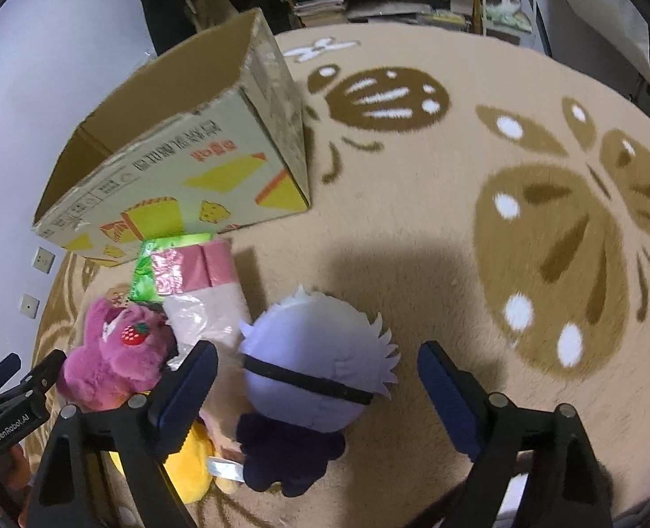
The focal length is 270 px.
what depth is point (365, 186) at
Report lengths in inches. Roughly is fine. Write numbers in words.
Seven inches.
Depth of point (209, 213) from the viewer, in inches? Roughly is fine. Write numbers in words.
Seven inches.
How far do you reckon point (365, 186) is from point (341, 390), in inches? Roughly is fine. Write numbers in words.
Five inches.
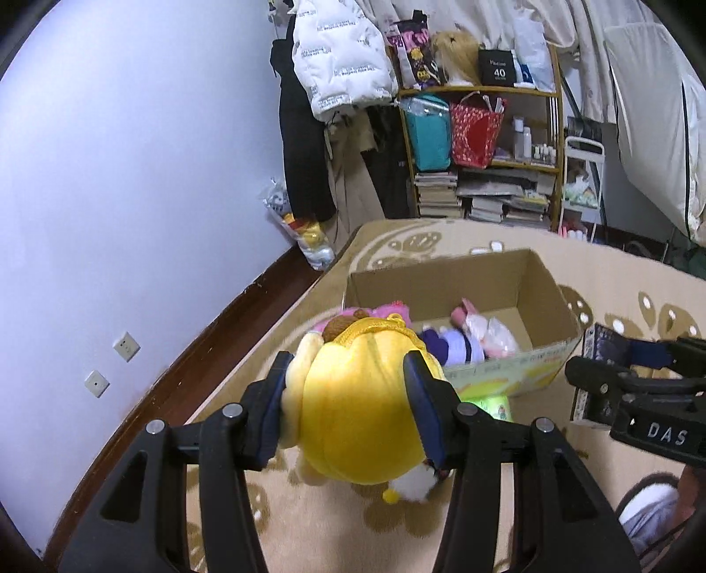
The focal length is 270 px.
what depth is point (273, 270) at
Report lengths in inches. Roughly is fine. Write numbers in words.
Fifty-two inches.
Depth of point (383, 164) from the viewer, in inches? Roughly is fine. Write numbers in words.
Forty-six inches.
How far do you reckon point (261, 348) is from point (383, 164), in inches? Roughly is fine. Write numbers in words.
Forty-one inches.
